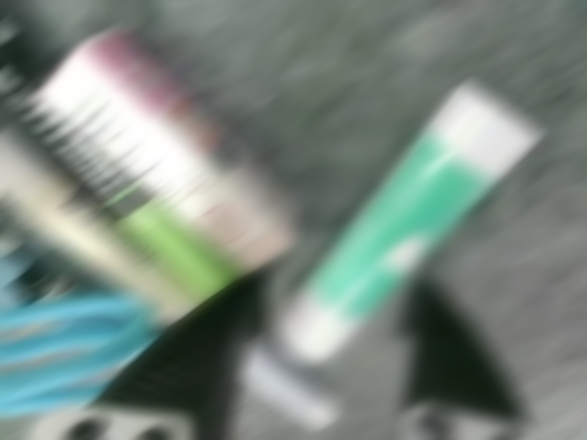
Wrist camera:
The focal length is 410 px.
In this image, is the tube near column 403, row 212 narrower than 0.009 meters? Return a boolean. False
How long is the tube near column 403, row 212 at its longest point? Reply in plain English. Around 0.082 meters long.
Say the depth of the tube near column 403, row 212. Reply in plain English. That's 0.096 meters.
